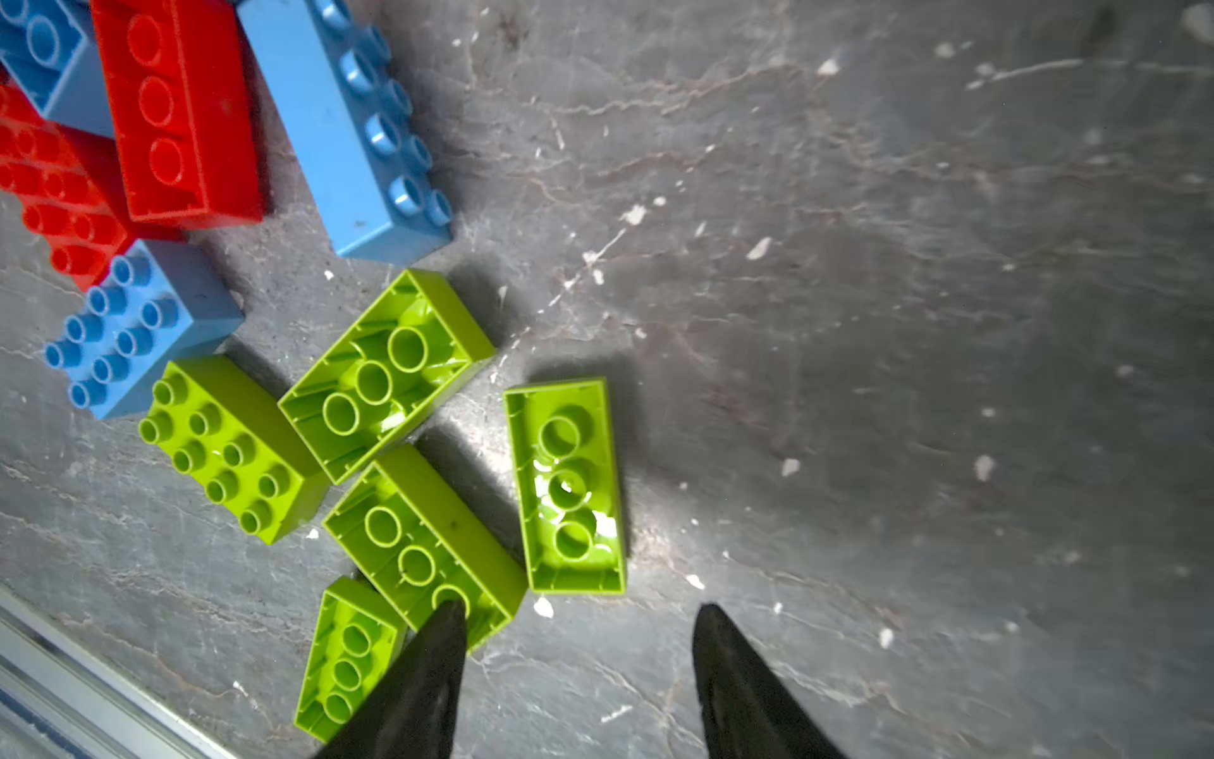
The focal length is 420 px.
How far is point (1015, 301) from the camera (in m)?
0.111
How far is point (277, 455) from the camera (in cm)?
14.6
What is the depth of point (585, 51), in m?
0.123
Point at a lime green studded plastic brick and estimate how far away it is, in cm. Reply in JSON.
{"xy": [229, 441], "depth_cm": 14.4}
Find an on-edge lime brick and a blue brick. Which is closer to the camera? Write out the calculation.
On-edge lime brick: pixel (558, 415), depth ≈ 13.0 cm
Blue brick: pixel (343, 106), depth ≈ 10.8 cm
Depths: 10.8 < 13.0
Closer to the camera: blue brick
